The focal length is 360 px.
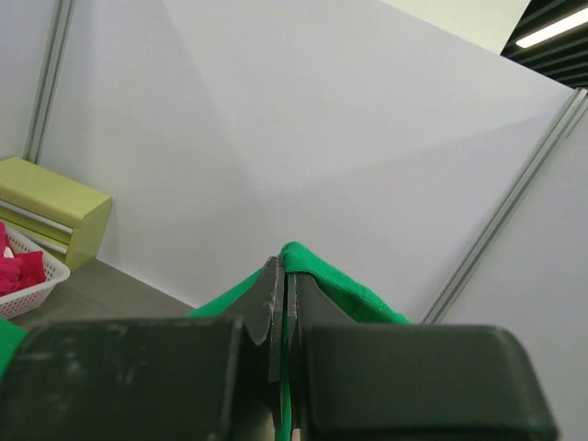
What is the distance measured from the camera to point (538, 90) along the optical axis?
811 millimetres

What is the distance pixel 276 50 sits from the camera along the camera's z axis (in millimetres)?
868

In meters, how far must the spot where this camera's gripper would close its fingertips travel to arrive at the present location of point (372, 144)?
0.795

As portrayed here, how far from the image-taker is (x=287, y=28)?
2.790 ft

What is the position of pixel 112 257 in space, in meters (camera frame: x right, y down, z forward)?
(-0.548, 0.112, 1.073)

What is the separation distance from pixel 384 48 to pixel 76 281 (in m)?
0.971

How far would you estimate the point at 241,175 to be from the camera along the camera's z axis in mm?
956

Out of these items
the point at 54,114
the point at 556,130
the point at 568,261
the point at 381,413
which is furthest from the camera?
the point at 54,114

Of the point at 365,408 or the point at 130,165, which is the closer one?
the point at 365,408

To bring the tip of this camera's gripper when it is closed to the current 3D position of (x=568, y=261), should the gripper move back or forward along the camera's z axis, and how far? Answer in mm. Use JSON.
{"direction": "forward", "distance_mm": 550}

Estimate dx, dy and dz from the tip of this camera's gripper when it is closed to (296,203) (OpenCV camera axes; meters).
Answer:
(0.005, -0.062, 0.806)

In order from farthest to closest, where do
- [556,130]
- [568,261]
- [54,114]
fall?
[54,114] > [556,130] > [568,261]

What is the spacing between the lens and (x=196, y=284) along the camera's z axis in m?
1.056

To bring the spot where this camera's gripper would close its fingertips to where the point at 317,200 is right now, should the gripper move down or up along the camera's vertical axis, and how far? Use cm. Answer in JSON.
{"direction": "up", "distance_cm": 6.9}

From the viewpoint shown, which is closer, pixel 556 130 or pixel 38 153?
pixel 556 130

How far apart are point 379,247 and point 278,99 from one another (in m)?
0.461

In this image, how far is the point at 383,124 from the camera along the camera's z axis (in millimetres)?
877

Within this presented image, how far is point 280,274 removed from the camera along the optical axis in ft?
0.387

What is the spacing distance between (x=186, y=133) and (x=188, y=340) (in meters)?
0.987

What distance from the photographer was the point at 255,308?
8.8 centimetres

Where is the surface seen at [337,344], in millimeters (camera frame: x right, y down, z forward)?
(4, 11, 33)

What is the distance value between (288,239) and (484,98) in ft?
1.928

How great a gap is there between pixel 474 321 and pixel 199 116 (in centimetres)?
84.9

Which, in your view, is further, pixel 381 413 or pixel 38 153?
pixel 38 153

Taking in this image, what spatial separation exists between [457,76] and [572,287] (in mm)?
507

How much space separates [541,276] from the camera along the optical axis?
0.738 meters

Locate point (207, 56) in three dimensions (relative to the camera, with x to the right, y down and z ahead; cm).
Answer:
(-22.0, -40.9, 89.3)
